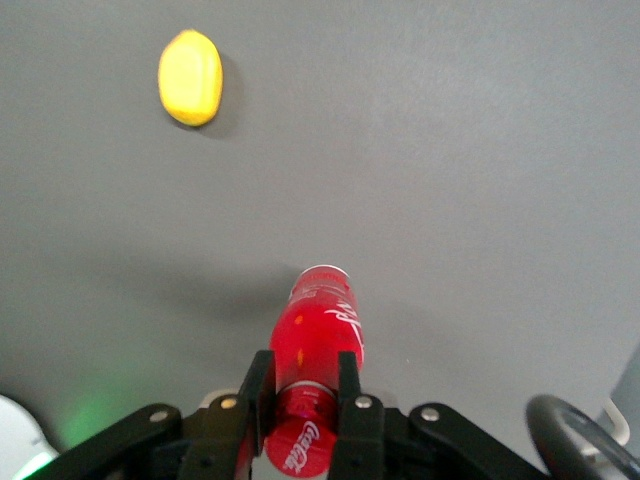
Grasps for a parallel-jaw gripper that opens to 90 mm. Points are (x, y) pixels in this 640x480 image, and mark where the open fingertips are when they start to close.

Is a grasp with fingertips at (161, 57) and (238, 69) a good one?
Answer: Yes

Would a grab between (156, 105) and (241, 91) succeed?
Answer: Yes

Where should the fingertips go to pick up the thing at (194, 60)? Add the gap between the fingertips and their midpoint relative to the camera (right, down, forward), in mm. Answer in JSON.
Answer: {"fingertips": [[156, 93], [239, 83]], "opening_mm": 80, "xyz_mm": [-122, -146, 367]}

